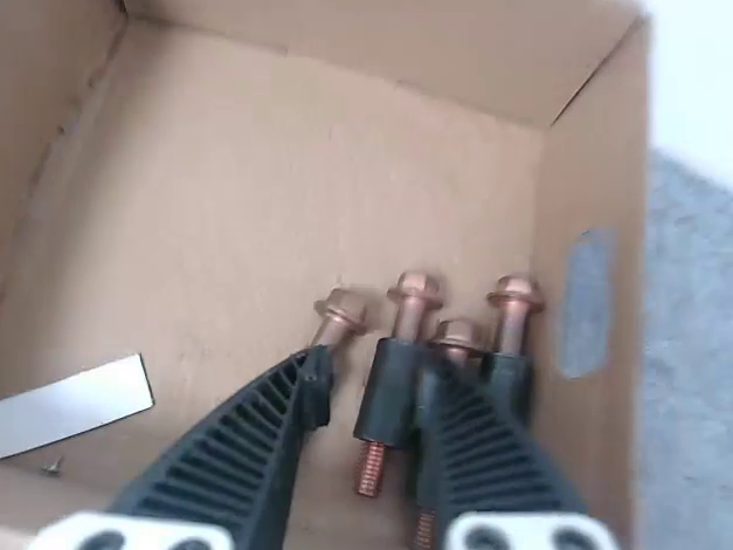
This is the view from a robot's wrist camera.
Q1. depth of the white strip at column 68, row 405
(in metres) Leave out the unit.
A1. 0.167

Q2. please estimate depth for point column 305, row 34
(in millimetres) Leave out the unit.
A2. 204

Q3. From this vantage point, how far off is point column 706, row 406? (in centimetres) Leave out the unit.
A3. 20.8

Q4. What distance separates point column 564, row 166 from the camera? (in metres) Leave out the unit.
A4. 0.200

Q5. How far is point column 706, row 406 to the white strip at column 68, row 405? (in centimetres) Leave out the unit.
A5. 23.2

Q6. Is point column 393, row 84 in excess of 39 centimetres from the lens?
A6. No.

